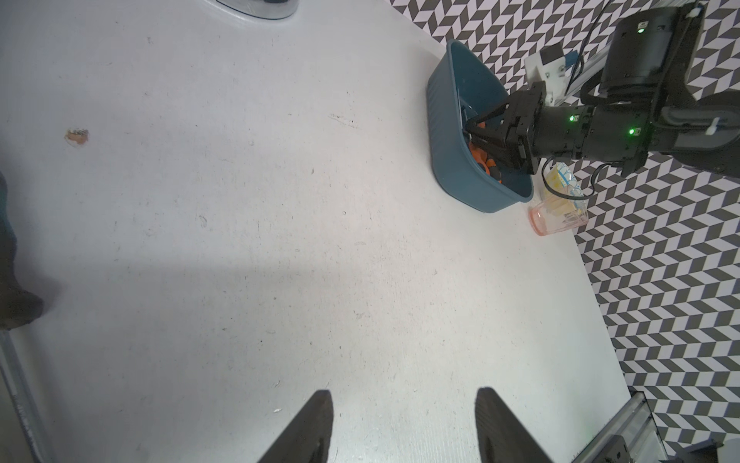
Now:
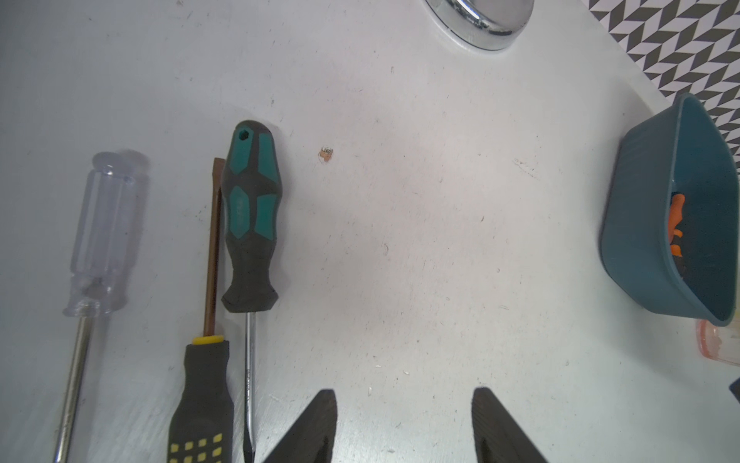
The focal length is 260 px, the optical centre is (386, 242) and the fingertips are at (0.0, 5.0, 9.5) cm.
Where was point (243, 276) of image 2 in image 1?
out of view
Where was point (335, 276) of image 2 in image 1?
[138, 262]
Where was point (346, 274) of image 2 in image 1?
[154, 257]
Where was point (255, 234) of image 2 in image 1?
out of view
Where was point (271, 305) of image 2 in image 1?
[37, 314]
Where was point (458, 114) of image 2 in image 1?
[254, 80]
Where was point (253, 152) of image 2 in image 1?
out of view
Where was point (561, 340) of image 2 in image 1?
[424, 255]
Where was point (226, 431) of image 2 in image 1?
out of view
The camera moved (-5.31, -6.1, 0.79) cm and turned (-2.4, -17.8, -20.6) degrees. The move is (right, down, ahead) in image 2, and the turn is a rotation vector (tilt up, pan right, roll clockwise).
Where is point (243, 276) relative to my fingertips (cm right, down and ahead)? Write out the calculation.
Match in image 1: out of view, so can't triangulate
Depth by eye ≈ 14.0 cm
Right of the camera ≈ -7.8 cm
Down from the camera ≈ 1.7 cm
From the fingertips = (right, down, depth) − fingertips = (-7.8, 1.7, 14.0) − (0.0, 5.0, 9.5) = (-7.8, -3.3, 4.5) cm
Between the fingers? no
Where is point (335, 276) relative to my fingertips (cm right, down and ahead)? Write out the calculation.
Match in image 1: (138, 262)
Lens distortion: small
With the camera's turn undone = (138, 262) rotated by (2.4, 17.8, 20.6) degrees = (267, 190)
Disparity in y = 190 − 276 = -86 px
Pixels from centre = 190 − 242 = -52 px
Depth = (focal length × move down − pixels from centre × move ahead) ÷ disparity = (260 × (-6.1) − (-52) × 0.79) ÷ (-86) = (-1586 − (-41.08)) ÷ (-86) = -1544.92 ÷ (-86) = 18.0 cm
Right of the camera ≈ -3.6 cm
Down from the camera ≈ 2.2 cm
From the fingertips = (right, down, depth) − fingertips = (-3.6, 2.2, 18.0) − (0.0, 5.0, 9.5) = (-3.6, -2.8, 8.5) cm
Between the fingers? no
